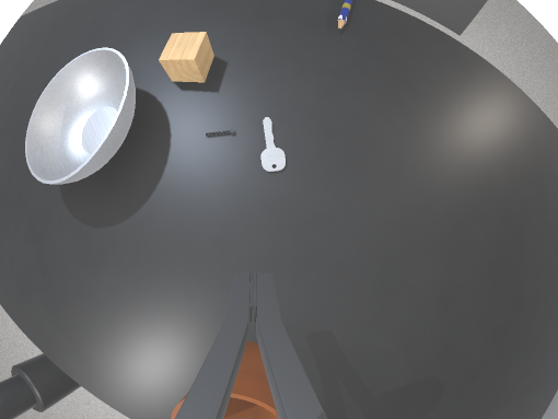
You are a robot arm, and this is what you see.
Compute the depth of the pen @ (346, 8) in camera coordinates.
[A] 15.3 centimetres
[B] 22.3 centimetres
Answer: [B] 22.3 centimetres
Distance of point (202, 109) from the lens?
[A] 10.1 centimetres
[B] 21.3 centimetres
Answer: [B] 21.3 centimetres
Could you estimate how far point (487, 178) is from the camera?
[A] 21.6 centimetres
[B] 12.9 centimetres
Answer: [A] 21.6 centimetres
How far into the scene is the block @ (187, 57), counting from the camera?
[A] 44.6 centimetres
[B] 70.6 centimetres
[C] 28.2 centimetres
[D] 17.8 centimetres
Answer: [D] 17.8 centimetres
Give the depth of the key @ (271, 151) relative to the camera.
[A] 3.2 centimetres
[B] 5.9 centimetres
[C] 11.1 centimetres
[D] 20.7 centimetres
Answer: [D] 20.7 centimetres
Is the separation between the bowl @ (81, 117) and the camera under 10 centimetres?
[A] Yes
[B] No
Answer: [B] No
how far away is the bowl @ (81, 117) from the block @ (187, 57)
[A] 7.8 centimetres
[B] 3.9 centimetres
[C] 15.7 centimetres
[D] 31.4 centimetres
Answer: [C] 15.7 centimetres
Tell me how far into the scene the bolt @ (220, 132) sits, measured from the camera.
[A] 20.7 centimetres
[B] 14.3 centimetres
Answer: [A] 20.7 centimetres
